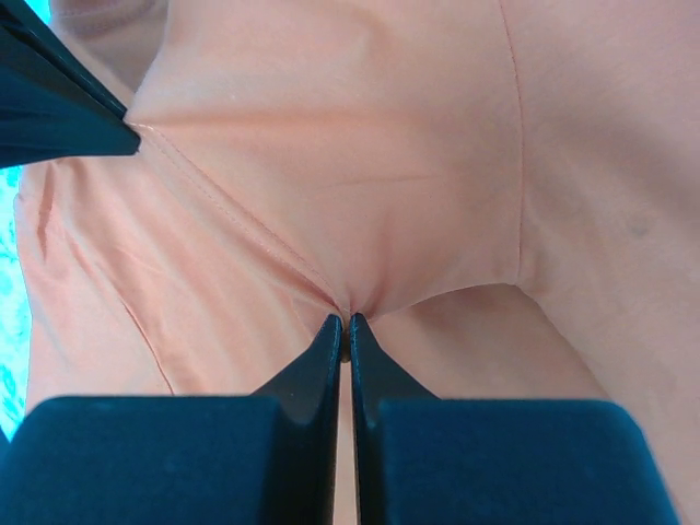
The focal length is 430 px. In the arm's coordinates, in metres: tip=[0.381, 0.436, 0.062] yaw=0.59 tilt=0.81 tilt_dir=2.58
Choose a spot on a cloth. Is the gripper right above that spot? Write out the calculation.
Cloth: pixel (467, 174)
Going straight down, the gripper lands at: (386, 298)
Error right in the picture ≈ 0.036 m
Error up in the picture ≈ 0.050 m
Picture right, in the arm's axes = (cos(yaw), sin(yaw)) = (cos(0.59), sin(0.59)) = (0.831, 0.556)
Picture up, in the arm's axes = (-sin(yaw), cos(yaw)) = (-0.556, 0.831)
Move = error right × picture right + error up × picture up = 0.036 × (0.831, 0.556) + 0.050 × (-0.556, 0.831) = (0.002, 0.062) m
Goal = tip + move = (0.381, 0.436) + (0.002, 0.062) = (0.383, 0.498) m
Length of the move = √(0.002² + 0.062²) = 0.062 m
Lined up (within 0.02 m)? 0.062 ≥ 0.02, so no
